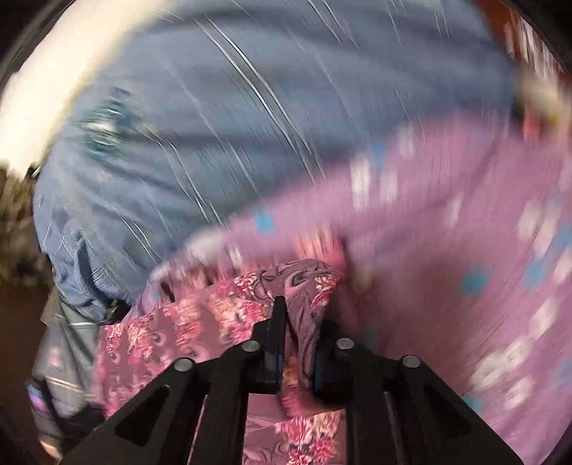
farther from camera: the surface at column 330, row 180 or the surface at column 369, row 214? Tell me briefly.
The surface at column 330, row 180 is the more distant one.
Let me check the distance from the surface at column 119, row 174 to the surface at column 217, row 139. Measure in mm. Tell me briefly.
approx 166 mm
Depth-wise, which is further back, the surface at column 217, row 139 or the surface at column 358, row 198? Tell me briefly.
The surface at column 217, row 139 is the farther one.
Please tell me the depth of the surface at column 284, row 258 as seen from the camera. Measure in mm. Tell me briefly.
About 205 mm from the camera.
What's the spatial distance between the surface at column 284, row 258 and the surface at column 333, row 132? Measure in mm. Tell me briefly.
About 145 mm apart.
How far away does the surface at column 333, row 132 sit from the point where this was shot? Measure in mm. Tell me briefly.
The camera is 215 mm from the surface at column 333, row 132.
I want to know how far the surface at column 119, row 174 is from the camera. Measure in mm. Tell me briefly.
Looks like 239 mm.
